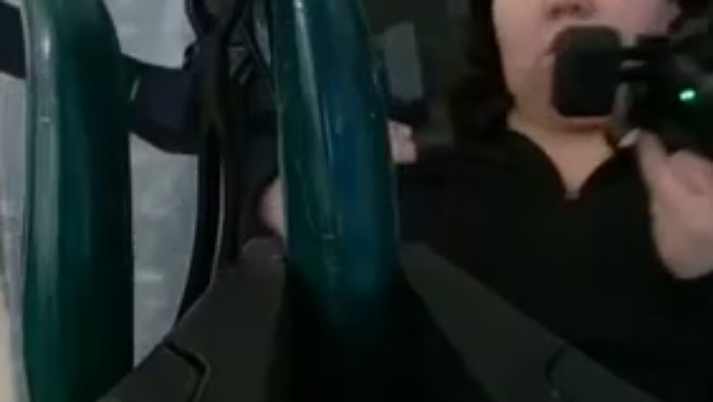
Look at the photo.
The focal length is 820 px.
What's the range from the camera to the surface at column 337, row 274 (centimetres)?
9.2 centimetres.

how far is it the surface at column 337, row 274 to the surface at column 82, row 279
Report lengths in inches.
That's roughly 1.3 inches.

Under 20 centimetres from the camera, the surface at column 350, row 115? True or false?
true

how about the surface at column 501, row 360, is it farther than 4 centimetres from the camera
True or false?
true

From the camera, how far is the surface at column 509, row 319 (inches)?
The surface at column 509, row 319 sits about 3.3 inches away.

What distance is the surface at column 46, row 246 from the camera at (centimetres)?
Approximately 9.8 centimetres.

